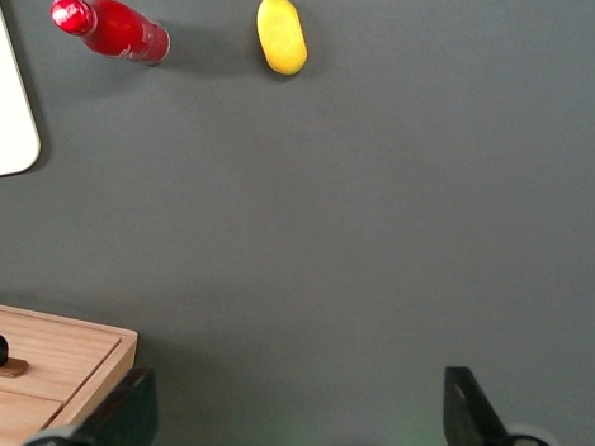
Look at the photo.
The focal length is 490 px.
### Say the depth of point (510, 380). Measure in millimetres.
Approximately 650 mm.

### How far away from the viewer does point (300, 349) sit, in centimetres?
Roughly 64.0 cm.

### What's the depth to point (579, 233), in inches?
It's about 23.8 in away.

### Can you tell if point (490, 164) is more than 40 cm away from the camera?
Yes.

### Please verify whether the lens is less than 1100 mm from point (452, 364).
Yes.

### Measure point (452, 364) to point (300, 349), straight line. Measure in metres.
Looks like 0.204 m.

